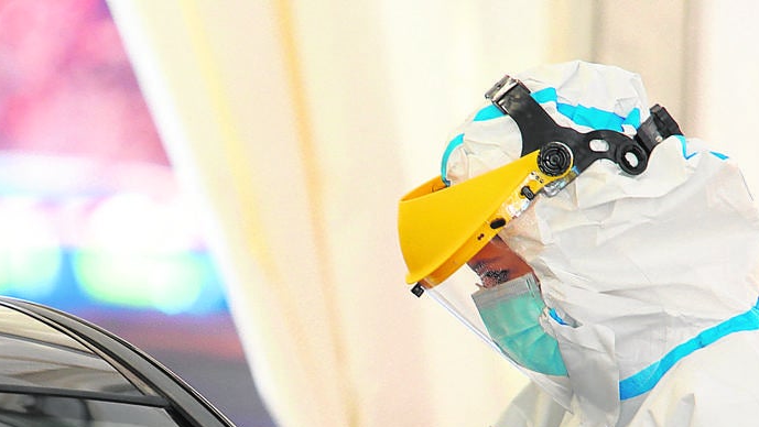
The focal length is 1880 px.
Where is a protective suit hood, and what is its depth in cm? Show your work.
Location: (624, 243)
Edges: (561, 65), (665, 364)
Size in pixels = √((665 − 561)² + (364 − 65)²) = 317 px
True size ≈ 37.0 cm
Distance from the camera = focal length × true size / size in pixels = 1880 × 37.0 / 317 = 219.4 cm
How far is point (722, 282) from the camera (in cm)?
218.7
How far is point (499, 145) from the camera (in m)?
2.235
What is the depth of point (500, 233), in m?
2.241
